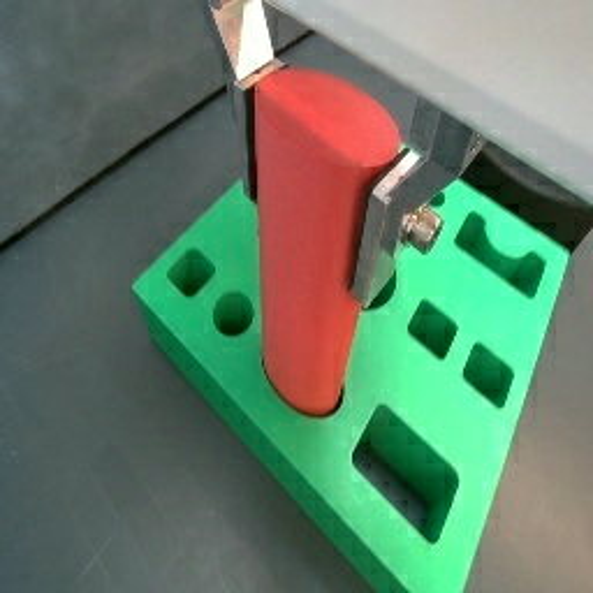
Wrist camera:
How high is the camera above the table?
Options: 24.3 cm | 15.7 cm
24.3 cm
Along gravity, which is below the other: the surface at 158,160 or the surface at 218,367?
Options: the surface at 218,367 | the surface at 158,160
the surface at 158,160
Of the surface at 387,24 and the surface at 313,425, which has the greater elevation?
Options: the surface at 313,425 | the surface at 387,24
the surface at 387,24
